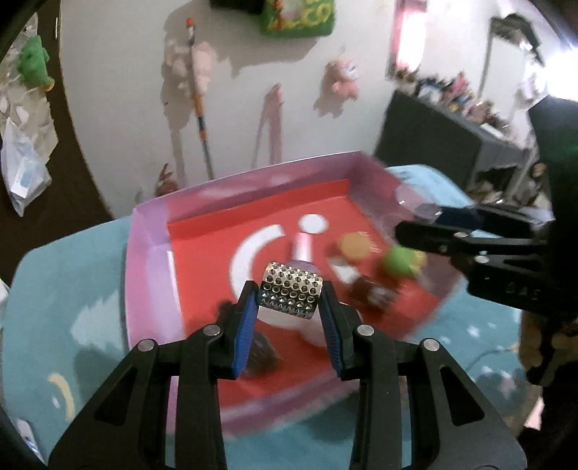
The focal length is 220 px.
Input: Distance of the spot at pixel column 214, row 97 from the lens, in inches?
Output: Roughly 34.2 inches from the viewpoint.
Input: Camera-wise, the spot at pixel column 210, row 225 or the spot at pixel column 190, row 114, which is closer?
Output: It's the spot at pixel column 210, row 225.
Input: Would the spot at pixel column 137, row 141 be more than 55 inches from the camera in this shot? Answer yes or no.
Output: No
